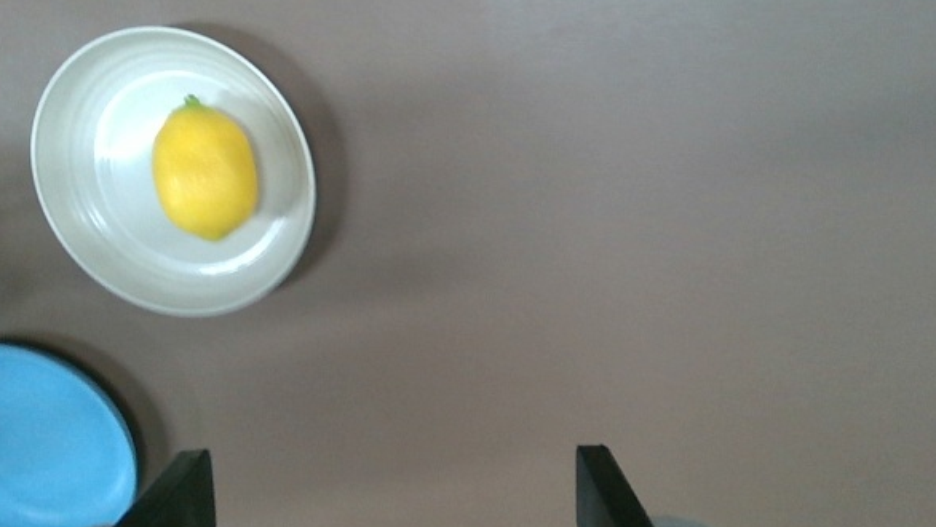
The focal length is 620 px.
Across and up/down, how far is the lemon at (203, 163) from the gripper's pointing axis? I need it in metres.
0.127 to the left; 0.076 up

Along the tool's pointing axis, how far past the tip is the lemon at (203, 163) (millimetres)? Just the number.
217

